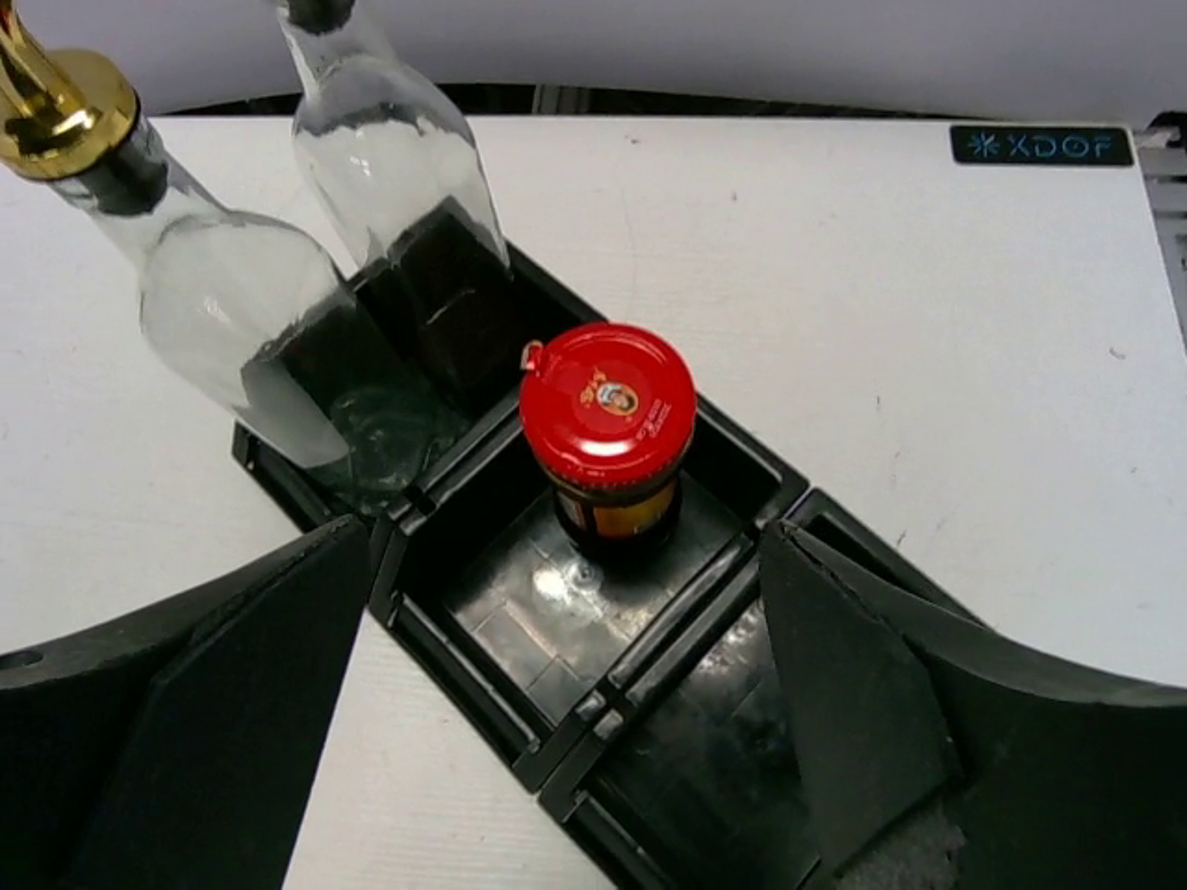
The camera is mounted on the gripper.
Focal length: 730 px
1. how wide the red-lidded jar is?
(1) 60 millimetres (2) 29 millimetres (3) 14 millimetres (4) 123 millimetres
(1) 60 millimetres
